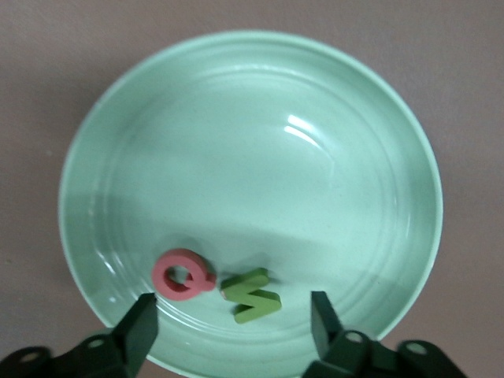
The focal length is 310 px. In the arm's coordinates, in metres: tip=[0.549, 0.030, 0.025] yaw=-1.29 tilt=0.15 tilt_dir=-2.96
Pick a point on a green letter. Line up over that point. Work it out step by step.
Green letter: pixel (252, 295)
Spot straight below the gripper: (236, 278)
Offset right in the image ≈ 0.009 m
Offset up in the image ≈ -0.011 m
Image right, in the arm's axes = (cos(yaw), sin(yaw)) = (cos(-1.29), sin(-1.29)) = (0.277, -0.961)
Image up, in the arm's axes = (-sin(yaw), cos(yaw)) = (0.961, 0.277)
Move = offset right * image right + offset up * image up = 0.009 * (0.277, -0.961) + (-0.011) * (0.961, 0.277) = (-0.008, -0.012) m
New position = tip + move = (0.549, 0.030) + (-0.008, -0.012) = (0.541, 0.018) m
Length of the move = sqrt((-0.008)^2 + (-0.012)^2) = 0.014 m
Lined up before moving (within 0.02 m)? 0.014 < 0.02, so yes
